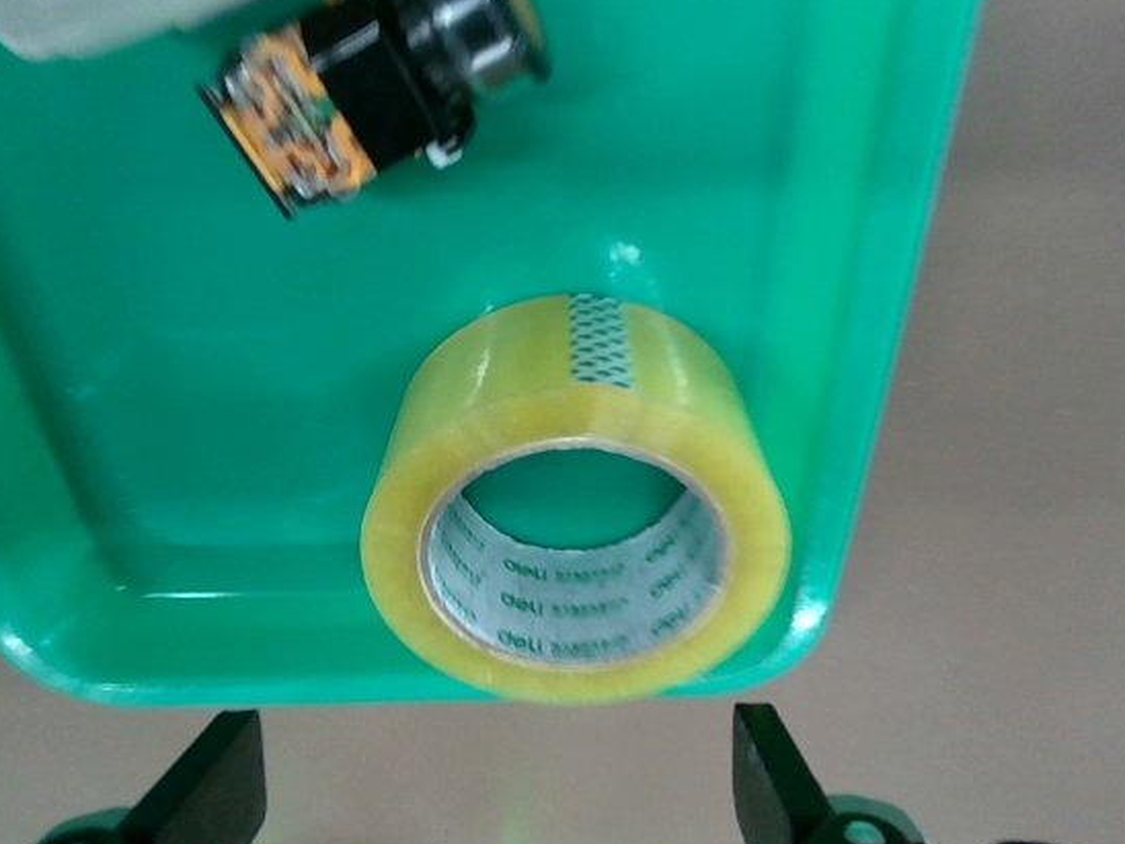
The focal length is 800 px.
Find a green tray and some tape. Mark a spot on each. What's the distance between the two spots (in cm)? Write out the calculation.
Green tray: pixel (150, 372), depth ≈ 22.9 cm
Tape: pixel (621, 619), depth ≈ 24.2 cm
Gap in the image plane ≈ 15.6 cm
Depth gap = 24.2 - 22.9 = 1.3 cm
Straight-line distance = √(gap in the image plane² + depth gap²) = √(15.6² + 1.3²) = 15.7 cm
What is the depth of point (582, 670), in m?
0.233
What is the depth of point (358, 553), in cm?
27.1
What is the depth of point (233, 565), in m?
0.272
